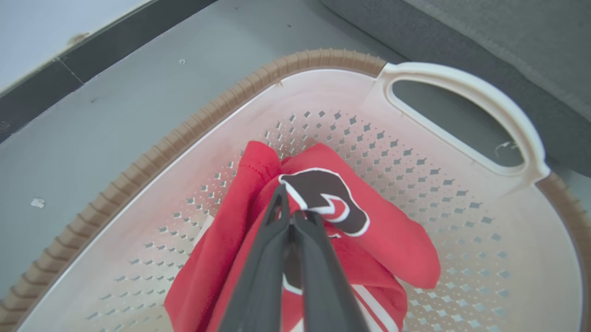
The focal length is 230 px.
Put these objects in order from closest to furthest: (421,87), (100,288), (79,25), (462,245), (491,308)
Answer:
(100,288)
(491,308)
(462,245)
(79,25)
(421,87)

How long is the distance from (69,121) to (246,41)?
0.265 m

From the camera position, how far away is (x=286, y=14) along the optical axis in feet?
1.260

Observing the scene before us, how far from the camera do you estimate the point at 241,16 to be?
0.373m

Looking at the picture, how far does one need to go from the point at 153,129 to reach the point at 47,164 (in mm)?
127

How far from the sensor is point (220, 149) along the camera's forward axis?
14.3cm

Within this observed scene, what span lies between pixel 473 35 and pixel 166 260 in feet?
1.110

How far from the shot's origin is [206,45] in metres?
0.341

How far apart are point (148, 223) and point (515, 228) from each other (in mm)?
228

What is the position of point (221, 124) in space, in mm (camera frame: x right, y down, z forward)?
(-43, -21, 130)

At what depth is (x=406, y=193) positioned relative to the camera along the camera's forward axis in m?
0.201

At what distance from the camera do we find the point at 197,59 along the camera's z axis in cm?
32.9

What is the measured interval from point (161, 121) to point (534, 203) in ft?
1.182

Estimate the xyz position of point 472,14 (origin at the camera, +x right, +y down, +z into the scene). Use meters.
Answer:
(0.166, -0.137, 0.201)

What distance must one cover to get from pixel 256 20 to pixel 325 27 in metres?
0.117

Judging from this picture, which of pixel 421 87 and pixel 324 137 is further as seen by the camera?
pixel 421 87

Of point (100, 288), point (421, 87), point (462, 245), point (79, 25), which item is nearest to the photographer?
point (100, 288)

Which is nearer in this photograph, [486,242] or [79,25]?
[486,242]

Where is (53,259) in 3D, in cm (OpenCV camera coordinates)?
(-10.3, 4.2, 8.9)

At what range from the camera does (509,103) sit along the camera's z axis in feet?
0.382

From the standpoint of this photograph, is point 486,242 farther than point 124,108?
No

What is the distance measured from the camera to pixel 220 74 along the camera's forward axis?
0.322 meters

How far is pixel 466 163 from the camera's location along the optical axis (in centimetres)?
14.8
